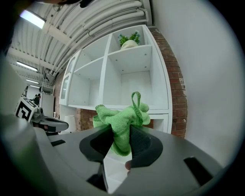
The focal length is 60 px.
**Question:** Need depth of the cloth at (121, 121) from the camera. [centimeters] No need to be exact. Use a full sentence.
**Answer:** The camera is separated from the cloth at (121, 121) by 9 cm.

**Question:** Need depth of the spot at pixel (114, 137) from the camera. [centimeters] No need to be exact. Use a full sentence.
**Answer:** The camera is separated from the spot at pixel (114, 137) by 9 cm.

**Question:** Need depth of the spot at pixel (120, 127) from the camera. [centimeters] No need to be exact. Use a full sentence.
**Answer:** The camera is separated from the spot at pixel (120, 127) by 9 cm.

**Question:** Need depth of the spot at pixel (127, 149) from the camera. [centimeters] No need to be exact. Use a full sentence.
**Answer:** The camera is separated from the spot at pixel (127, 149) by 9 cm.

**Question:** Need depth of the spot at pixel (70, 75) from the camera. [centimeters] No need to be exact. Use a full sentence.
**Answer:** The camera is separated from the spot at pixel (70, 75) by 43 cm.

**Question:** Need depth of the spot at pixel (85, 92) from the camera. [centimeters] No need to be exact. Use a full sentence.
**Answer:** The camera is separated from the spot at pixel (85, 92) by 60 cm.

